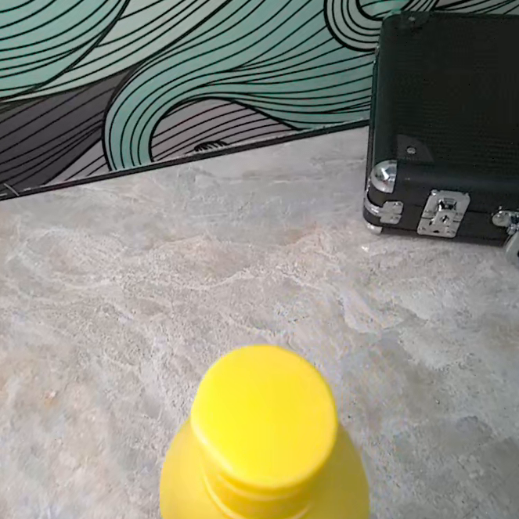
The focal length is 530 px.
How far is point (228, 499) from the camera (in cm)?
10.3
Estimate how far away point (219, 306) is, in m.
0.407
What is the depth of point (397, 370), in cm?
36.3
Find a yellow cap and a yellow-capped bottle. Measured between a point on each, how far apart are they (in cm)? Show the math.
Yellow cap: pixel (263, 421), depth ≈ 9.8 cm
Yellow-capped bottle: pixel (263, 477), depth ≈ 9.3 cm
Gap in the image plane ≈ 0.8 cm
Depth gap = 9.8 − 9.3 = 0.5 cm
Straight-line distance = √(gap in the image plane² + depth gap²) = √(0.8² + 0.5²) = 0.9 cm
